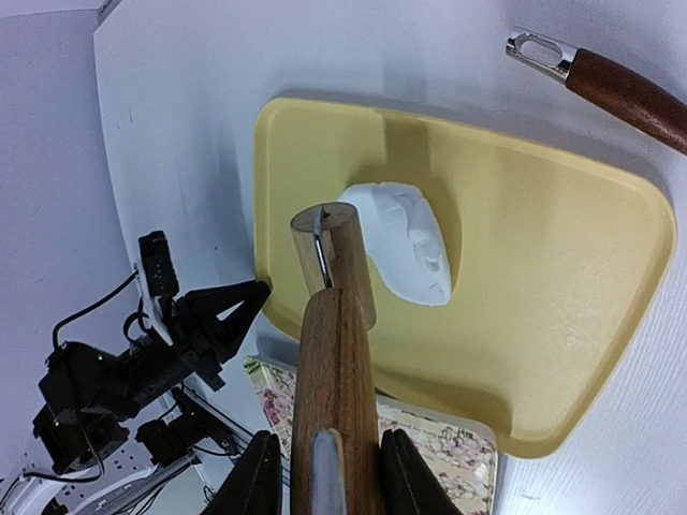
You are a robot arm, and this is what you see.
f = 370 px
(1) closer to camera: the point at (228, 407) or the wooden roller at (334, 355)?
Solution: the wooden roller at (334, 355)
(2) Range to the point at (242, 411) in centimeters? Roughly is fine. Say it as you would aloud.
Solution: fifty-five centimetres
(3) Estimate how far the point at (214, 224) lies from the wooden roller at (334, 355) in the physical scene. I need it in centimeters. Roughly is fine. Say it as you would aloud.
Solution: thirty-four centimetres
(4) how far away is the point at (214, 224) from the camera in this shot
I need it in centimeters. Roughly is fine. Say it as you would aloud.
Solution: forty-one centimetres
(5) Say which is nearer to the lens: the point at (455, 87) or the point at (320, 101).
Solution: the point at (455, 87)
